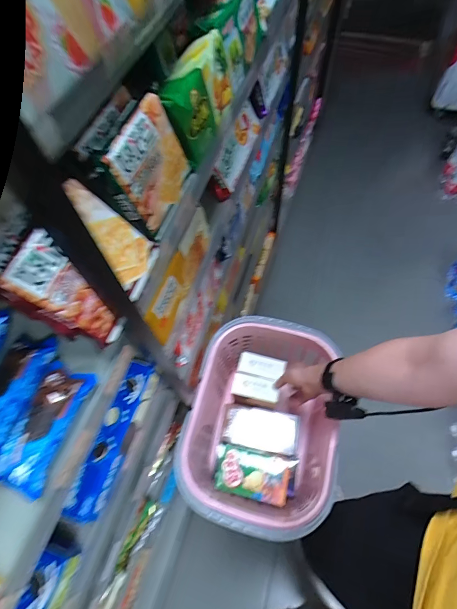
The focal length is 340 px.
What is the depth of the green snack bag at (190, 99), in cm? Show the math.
Edge pixels: (217, 29), (194, 168)
Actual size ≈ 19.2 cm
Size in the image = √((217 - 194)² + (168 - 29)²) = 141 px
Distance = focal length · actual size / size in the image = 340 · 19.2 / 141 = 46.3 cm
